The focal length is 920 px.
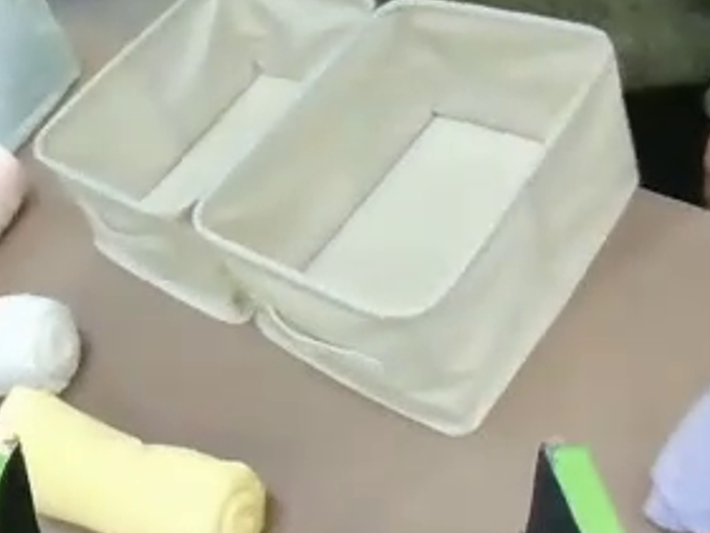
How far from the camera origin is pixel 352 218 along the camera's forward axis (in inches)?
31.52

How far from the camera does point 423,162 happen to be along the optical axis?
816 mm

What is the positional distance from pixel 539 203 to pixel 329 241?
0.235m

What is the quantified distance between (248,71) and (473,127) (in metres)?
0.265

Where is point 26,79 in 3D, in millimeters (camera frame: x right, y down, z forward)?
(-391, -222, 1032)

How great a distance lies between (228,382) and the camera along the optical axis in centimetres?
73.3

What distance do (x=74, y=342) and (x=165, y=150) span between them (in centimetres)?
23.1

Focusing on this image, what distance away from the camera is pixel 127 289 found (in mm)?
832

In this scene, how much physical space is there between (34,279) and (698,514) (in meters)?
0.656

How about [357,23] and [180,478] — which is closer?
[180,478]

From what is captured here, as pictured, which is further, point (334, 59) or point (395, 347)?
point (334, 59)

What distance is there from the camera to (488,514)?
23.67 inches

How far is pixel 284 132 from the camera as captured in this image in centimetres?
71.1

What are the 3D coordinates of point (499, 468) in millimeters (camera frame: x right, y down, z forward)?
(100, 139, 620)

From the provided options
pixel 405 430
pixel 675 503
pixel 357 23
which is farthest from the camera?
pixel 357 23

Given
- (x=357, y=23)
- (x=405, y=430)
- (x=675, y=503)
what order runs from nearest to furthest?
(x=675, y=503)
(x=405, y=430)
(x=357, y=23)

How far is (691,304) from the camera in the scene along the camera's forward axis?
653mm

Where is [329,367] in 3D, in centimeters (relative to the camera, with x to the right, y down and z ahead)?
(-1.8, 7.6, 68.6)

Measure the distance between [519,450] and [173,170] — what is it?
47.3cm

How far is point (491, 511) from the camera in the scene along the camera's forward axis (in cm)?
60.2

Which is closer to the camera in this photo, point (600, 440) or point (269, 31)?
point (600, 440)

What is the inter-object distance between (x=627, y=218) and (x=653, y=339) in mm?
117

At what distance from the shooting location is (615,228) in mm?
715
